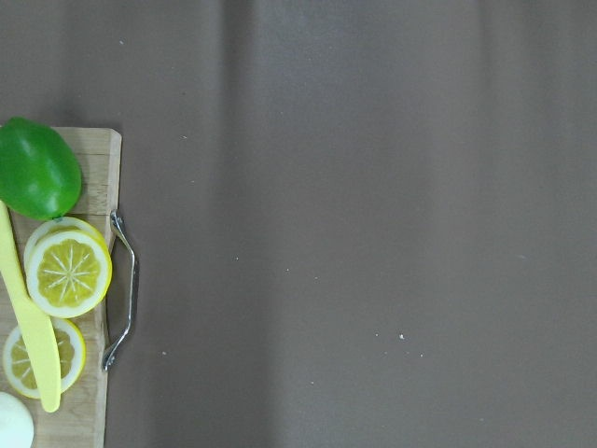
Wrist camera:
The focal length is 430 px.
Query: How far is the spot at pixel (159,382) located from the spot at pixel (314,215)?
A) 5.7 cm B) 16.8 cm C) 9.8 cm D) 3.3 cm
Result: B
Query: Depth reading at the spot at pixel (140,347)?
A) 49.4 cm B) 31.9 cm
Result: B
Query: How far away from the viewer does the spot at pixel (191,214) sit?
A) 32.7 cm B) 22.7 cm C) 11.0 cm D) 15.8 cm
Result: A
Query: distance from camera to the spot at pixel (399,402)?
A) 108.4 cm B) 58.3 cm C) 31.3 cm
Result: C
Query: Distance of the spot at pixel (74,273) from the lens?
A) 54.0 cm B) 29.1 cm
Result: B
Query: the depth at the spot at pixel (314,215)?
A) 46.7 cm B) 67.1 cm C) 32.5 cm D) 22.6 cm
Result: C
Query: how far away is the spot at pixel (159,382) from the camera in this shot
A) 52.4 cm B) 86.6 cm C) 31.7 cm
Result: C
